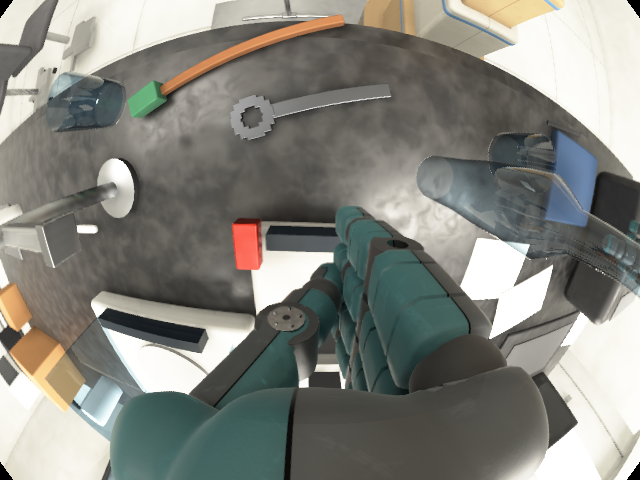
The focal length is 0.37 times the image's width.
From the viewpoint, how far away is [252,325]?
0.389 meters

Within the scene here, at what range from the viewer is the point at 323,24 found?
0.228 meters

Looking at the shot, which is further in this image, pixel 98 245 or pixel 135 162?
pixel 98 245

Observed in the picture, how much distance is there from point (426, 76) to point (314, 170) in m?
0.231

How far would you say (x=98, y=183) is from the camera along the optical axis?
11.46 inches

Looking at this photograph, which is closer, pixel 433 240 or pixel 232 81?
pixel 232 81

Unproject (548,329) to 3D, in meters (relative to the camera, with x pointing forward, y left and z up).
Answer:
(0.494, -0.794, -0.311)

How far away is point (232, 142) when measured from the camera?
0.994 ft

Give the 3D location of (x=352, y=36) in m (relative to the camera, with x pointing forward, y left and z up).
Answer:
(0.247, -0.047, 0.294)

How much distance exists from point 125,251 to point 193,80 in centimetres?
34.8

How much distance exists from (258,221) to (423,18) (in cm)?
78.1

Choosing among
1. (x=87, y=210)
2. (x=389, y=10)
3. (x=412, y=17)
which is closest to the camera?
(x=87, y=210)

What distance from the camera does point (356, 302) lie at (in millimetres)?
119

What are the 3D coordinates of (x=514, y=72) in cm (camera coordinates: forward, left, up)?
(87.2, -127.8, 110.1)

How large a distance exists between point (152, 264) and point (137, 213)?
10.3 centimetres

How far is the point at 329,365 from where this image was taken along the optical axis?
0.205 meters

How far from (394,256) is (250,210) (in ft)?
0.968

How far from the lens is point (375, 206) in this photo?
0.345 meters

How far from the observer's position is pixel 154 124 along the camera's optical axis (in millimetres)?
281

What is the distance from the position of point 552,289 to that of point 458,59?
0.671m

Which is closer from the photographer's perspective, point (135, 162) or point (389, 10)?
point (135, 162)

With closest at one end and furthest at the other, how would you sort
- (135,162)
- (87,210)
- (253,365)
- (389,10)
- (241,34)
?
(253,365)
(241,34)
(135,162)
(87,210)
(389,10)

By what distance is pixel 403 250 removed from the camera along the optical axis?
8.9 cm
